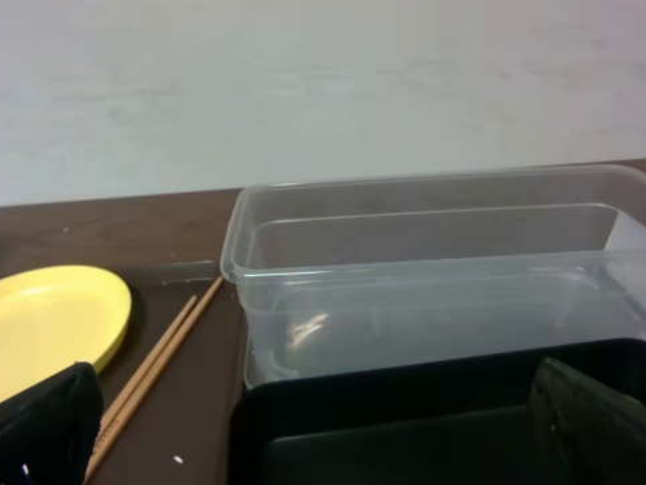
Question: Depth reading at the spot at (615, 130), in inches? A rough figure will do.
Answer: 23 in from the camera.

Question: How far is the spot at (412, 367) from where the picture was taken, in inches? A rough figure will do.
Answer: 10 in from the camera.

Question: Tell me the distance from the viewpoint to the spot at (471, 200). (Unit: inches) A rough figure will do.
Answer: Maybe 14 in.

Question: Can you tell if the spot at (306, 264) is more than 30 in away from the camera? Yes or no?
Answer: no

